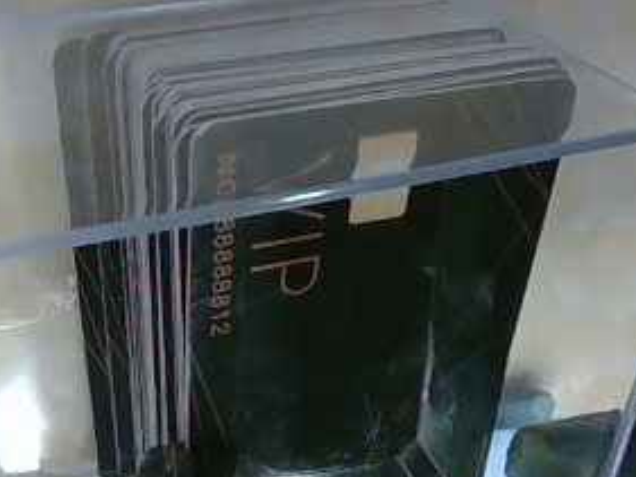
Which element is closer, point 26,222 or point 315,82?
point 315,82

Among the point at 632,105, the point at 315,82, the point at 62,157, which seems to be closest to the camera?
the point at 315,82

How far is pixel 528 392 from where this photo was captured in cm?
22.3

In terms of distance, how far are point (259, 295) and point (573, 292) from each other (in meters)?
0.104

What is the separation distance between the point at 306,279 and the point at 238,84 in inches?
1.04

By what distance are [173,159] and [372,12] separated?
47 millimetres

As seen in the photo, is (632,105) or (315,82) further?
(632,105)

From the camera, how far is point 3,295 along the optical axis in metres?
0.160

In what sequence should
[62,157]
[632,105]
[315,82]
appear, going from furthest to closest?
[632,105]
[62,157]
[315,82]

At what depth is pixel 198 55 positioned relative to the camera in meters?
0.138

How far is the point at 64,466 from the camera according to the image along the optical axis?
0.600ft

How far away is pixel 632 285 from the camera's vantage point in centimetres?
21.9

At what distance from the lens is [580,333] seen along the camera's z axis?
0.725ft

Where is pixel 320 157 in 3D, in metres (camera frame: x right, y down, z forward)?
(0.000, -0.010, 0.123)

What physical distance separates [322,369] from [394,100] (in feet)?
0.127

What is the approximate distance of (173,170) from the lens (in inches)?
4.75

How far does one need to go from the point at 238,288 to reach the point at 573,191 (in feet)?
0.309

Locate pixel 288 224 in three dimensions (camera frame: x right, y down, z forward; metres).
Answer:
(-0.004, -0.002, 0.125)

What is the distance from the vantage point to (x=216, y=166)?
0.391 feet

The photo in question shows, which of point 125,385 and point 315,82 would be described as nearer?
point 315,82

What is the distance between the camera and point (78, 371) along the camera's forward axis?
174mm

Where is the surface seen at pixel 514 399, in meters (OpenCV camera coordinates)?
(0.043, 0.036, 0.222)
